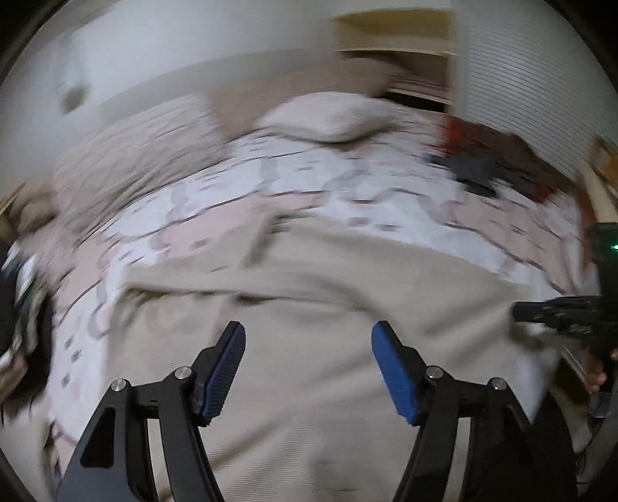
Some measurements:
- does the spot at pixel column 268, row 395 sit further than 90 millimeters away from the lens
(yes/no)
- yes
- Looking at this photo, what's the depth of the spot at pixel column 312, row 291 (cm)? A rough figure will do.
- around 31 centimeters
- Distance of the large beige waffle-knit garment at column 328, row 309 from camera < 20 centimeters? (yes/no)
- no
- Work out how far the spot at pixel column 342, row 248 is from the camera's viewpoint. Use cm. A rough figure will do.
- around 36 centimeters
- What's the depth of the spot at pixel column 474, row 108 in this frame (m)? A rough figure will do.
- around 0.73 meters
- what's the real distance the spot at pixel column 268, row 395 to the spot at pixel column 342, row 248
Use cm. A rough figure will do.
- around 23 centimeters
